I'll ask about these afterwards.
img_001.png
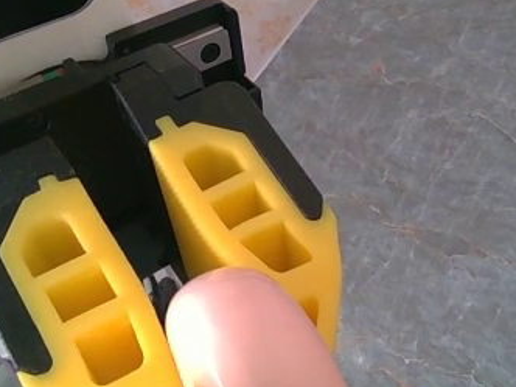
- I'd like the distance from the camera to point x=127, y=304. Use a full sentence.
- The estimated depth of point x=127, y=304 from the camera is 112 mm.
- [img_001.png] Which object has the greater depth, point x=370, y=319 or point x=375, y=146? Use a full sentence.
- Comparing point x=375, y=146 and point x=370, y=319, the more distant object is point x=375, y=146.
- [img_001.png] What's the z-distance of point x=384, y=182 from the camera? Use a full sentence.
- The camera sees point x=384, y=182 at a depth of 492 mm.
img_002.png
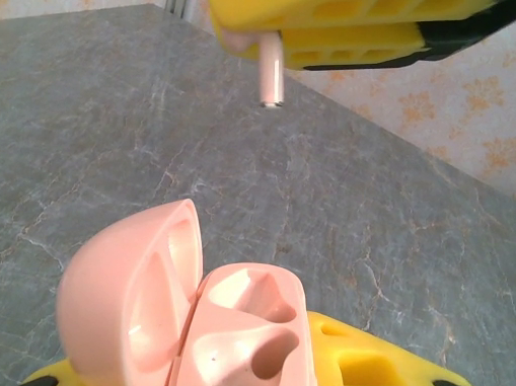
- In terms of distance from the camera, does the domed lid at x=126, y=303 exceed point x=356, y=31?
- Nope.
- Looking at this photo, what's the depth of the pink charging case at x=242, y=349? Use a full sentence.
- The pink charging case at x=242, y=349 appears at a camera distance of 61 mm.
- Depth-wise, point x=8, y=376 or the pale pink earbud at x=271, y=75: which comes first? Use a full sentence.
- Of point x=8, y=376 and the pale pink earbud at x=271, y=75, nearest the camera position is the pale pink earbud at x=271, y=75.
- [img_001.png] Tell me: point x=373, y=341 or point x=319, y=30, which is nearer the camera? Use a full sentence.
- In the comparison between point x=373, y=341 and point x=319, y=30, the closer to the camera is point x=373, y=341.
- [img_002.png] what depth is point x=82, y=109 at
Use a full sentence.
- From the look of it, point x=82, y=109 is 411 mm from the camera.
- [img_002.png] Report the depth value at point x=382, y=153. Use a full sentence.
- The range from the camera to point x=382, y=153 is 560 mm.
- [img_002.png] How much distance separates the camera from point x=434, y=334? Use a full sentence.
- Measured from the camera, point x=434, y=334 is 338 mm away.
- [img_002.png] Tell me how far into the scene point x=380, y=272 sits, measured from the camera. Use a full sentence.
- Seen from the camera, point x=380, y=272 lies at a depth of 374 mm.
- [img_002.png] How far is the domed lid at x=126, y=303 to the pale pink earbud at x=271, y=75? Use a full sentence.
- Going straight from the domed lid at x=126, y=303 to the pale pink earbud at x=271, y=75 covers 71 mm.
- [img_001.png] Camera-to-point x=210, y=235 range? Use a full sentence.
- From where the picture was taken, point x=210, y=235 is about 122 mm away.
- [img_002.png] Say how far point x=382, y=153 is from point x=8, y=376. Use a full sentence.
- Between point x=382, y=153 and point x=8, y=376, the distance is 492 mm.
